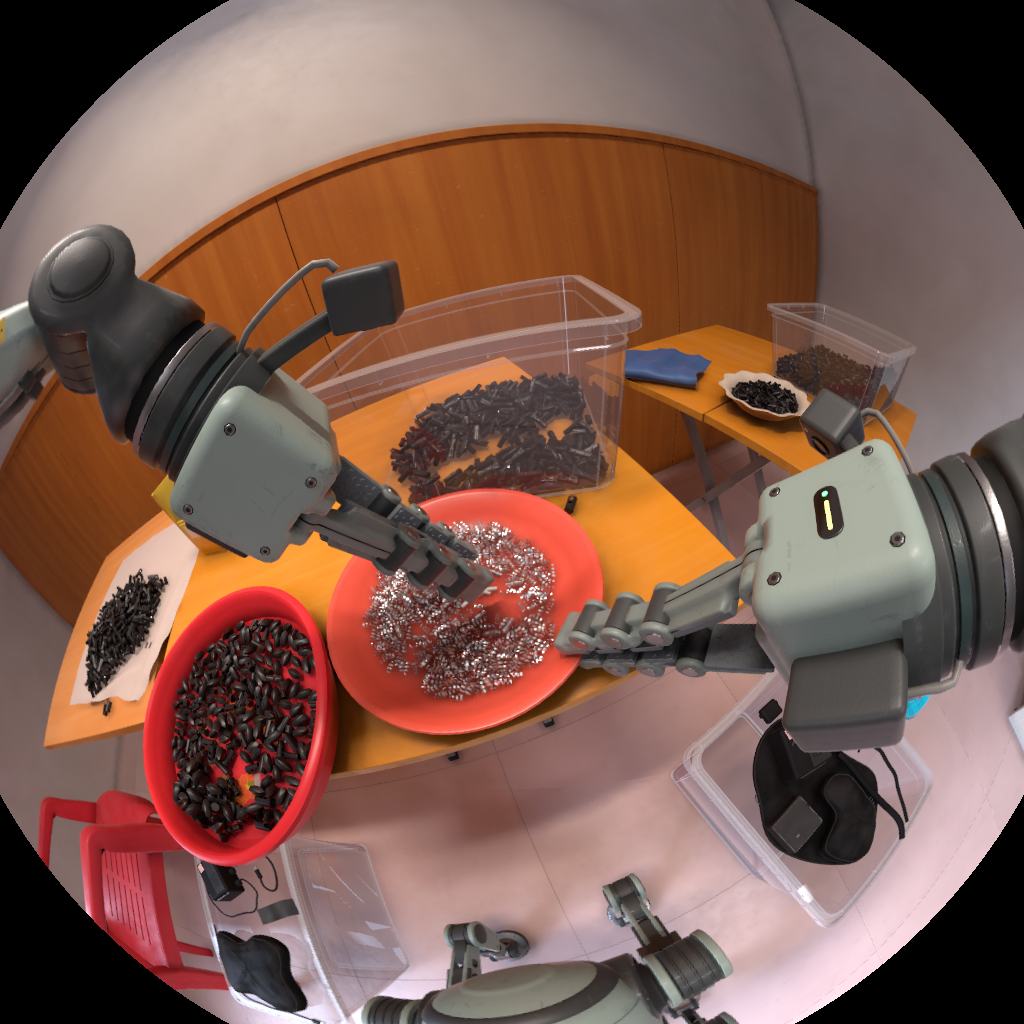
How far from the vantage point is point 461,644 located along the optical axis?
22.3cm

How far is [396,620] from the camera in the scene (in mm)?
250

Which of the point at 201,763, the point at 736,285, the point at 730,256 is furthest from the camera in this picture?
the point at 736,285

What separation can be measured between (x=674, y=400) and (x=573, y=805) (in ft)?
2.911

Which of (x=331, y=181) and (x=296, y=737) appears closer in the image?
(x=296, y=737)

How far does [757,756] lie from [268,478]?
2.058ft

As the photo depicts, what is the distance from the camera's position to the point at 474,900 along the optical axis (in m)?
0.446

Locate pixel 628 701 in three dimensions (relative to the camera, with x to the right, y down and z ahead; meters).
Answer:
(0.294, 0.478, 0.768)

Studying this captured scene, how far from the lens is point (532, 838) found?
558mm

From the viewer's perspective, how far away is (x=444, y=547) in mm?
189

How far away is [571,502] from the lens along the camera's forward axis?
31.1cm

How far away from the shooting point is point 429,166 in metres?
0.500

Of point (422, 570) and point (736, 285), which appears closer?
point (422, 570)

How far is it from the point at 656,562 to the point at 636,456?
3.607 ft

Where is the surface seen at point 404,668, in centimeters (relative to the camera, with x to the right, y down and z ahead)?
(-7.4, 10.8, 21.9)

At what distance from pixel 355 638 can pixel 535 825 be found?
736 millimetres

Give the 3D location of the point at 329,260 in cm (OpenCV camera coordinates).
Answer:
(-6.2, -8.5, 8.7)

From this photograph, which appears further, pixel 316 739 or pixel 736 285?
pixel 736 285

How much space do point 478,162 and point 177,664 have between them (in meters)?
1.037

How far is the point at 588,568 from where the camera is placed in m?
0.230

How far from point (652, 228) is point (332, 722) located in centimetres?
122.0

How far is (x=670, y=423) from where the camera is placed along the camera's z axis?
1213 mm

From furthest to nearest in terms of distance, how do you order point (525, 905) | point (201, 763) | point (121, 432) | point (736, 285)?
1. point (736, 285)
2. point (525, 905)
3. point (201, 763)
4. point (121, 432)
